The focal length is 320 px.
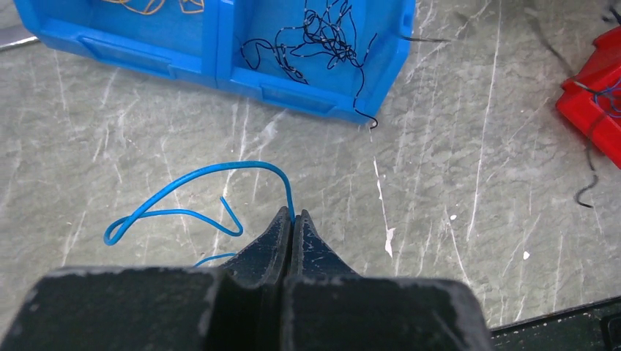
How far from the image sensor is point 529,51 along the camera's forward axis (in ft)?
1.364

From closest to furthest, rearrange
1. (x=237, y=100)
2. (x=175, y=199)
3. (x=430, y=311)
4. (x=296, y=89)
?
(x=430, y=311), (x=296, y=89), (x=175, y=199), (x=237, y=100)

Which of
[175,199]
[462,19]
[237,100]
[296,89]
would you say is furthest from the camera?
[462,19]

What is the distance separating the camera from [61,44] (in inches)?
10.62

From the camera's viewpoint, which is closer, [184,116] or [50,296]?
[50,296]

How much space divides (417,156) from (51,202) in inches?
15.11

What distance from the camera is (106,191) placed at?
0.310 m

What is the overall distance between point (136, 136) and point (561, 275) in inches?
20.40

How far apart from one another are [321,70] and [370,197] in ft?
0.503

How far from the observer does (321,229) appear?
34.2cm

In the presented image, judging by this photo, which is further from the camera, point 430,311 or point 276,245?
point 276,245

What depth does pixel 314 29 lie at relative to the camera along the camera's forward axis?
1.177 ft

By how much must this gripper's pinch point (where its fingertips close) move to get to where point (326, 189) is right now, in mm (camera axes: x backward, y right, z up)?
(-199, 25, 4)

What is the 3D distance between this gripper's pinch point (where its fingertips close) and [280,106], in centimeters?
19.4

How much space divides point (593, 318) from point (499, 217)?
173mm

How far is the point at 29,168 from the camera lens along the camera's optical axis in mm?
300

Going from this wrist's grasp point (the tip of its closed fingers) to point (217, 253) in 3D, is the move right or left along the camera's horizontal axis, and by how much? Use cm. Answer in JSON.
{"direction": "left", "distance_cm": 8.7}

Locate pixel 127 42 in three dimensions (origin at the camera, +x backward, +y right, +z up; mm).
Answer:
(-267, -156, 116)

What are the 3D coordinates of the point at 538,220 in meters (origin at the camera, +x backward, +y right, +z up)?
(-0.389, 0.285, -0.054)

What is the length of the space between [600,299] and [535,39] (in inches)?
13.59

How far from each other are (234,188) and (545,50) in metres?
0.445

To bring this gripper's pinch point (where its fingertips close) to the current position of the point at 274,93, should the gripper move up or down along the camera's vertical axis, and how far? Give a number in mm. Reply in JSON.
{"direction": "up", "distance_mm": 97}

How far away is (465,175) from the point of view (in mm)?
379

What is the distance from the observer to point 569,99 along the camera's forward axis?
0.375 meters

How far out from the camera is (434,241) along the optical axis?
363 millimetres

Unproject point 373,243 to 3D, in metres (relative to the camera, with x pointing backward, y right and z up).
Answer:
(-0.350, 0.071, -0.073)
